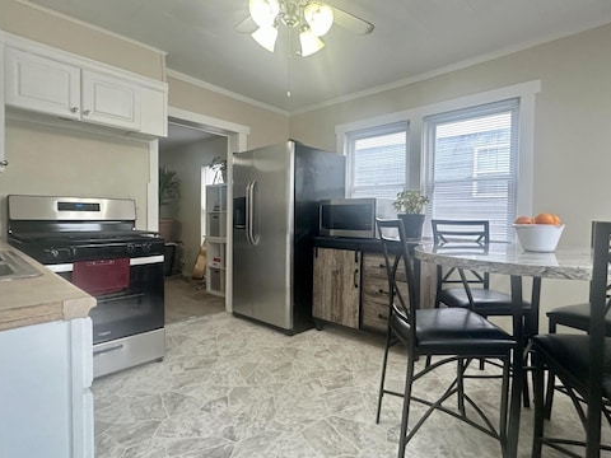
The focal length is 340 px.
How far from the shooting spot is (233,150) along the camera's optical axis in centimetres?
404

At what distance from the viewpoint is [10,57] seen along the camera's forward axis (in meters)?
2.25

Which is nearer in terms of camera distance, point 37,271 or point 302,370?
point 37,271

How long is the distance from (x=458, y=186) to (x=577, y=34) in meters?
1.40

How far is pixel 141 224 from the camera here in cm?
312

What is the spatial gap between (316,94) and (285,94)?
35 centimetres

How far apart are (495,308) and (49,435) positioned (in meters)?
2.02

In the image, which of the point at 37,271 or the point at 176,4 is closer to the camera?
the point at 37,271

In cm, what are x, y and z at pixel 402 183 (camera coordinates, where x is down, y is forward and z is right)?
(-48, 347, 104)

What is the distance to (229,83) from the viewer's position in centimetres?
363

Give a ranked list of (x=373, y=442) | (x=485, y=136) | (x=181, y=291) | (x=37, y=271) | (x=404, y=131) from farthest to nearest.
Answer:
(x=181, y=291)
(x=404, y=131)
(x=485, y=136)
(x=373, y=442)
(x=37, y=271)

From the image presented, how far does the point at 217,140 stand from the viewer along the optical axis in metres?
5.70

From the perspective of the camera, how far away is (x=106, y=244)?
7.52 feet

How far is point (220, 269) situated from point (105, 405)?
9.37ft

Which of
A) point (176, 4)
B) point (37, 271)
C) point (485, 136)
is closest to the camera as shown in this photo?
point (37, 271)

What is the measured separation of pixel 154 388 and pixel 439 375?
1.90m

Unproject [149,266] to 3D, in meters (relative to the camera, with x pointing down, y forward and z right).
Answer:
(0.27, 2.51, -1.10)

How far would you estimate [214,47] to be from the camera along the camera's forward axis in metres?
2.90

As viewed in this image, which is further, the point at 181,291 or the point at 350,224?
the point at 181,291

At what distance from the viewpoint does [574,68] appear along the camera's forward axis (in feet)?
7.75

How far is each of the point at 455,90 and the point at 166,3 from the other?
2425mm

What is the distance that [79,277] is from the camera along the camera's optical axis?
217 centimetres

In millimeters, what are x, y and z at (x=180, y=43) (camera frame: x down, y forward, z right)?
(-1531, 2890, -1020)
